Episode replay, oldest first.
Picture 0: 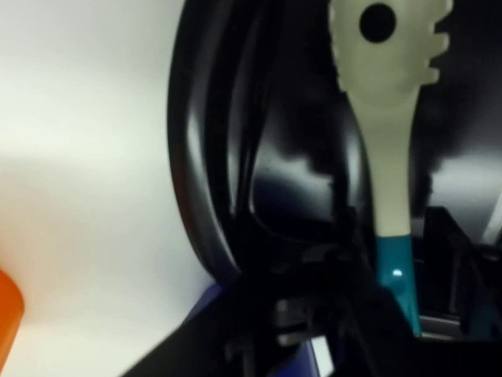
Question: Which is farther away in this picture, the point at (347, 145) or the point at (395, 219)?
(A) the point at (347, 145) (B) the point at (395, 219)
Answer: A

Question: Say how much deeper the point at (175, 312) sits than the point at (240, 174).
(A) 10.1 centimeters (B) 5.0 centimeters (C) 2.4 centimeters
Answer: B

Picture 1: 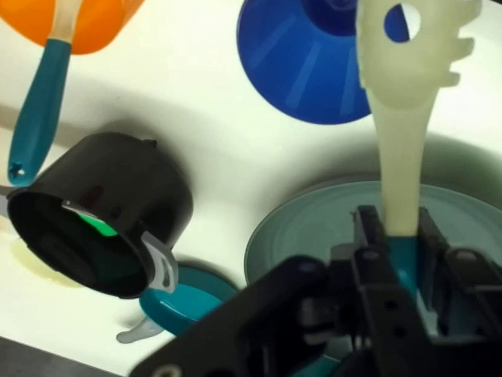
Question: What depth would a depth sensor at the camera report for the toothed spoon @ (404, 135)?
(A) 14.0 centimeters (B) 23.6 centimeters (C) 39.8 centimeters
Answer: A

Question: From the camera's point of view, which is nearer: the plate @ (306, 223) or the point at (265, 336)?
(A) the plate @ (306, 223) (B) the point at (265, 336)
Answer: B

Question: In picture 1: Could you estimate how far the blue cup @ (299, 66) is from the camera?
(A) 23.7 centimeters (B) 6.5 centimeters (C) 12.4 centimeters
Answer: A

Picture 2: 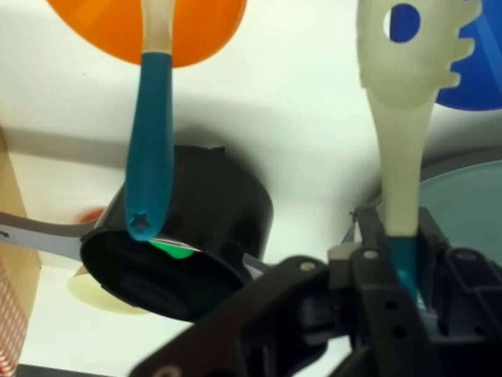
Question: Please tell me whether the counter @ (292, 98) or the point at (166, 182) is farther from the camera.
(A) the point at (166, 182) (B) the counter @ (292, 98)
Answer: B

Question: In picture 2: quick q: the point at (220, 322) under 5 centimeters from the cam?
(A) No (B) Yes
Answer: A

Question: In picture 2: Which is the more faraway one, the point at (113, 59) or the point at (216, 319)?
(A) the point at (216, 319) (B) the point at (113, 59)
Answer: B

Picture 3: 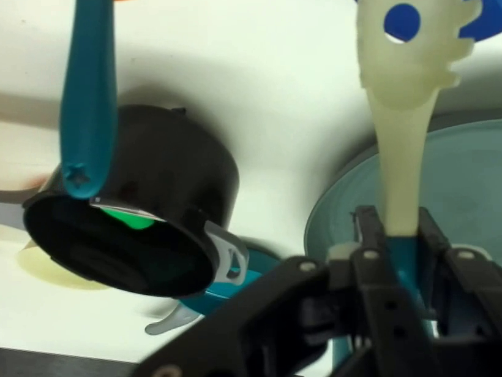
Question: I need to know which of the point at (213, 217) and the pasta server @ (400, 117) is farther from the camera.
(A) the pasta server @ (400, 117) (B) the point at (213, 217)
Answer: B

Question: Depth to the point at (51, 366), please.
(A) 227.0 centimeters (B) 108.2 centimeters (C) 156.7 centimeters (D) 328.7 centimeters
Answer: B

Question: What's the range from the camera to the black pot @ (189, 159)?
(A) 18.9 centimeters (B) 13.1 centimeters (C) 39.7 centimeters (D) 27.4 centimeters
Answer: D

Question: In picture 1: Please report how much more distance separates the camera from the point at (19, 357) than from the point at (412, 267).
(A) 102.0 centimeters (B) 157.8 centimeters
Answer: A

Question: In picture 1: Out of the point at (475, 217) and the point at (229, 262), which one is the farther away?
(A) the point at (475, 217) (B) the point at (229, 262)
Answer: B

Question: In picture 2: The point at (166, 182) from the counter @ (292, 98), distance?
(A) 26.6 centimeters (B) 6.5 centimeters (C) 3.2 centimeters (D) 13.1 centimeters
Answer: D

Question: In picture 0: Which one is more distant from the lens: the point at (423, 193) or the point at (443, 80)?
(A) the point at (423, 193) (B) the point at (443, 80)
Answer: A

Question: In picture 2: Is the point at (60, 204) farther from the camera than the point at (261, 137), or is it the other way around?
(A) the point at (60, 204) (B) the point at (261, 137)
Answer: A

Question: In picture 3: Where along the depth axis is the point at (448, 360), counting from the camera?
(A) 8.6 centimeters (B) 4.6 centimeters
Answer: A

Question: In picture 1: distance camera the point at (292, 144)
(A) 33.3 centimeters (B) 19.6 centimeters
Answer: A

